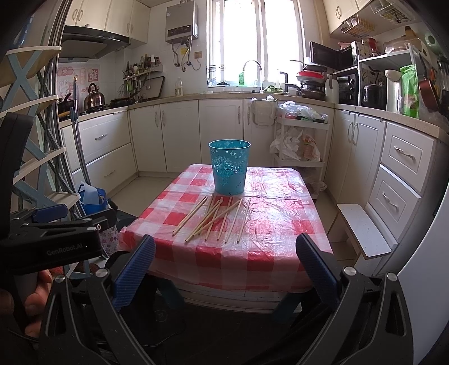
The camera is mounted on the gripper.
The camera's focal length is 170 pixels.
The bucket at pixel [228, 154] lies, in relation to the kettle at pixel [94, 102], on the right side of it in the image.
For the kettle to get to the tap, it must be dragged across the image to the right.
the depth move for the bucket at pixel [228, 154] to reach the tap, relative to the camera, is farther
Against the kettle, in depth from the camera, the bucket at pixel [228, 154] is closer.
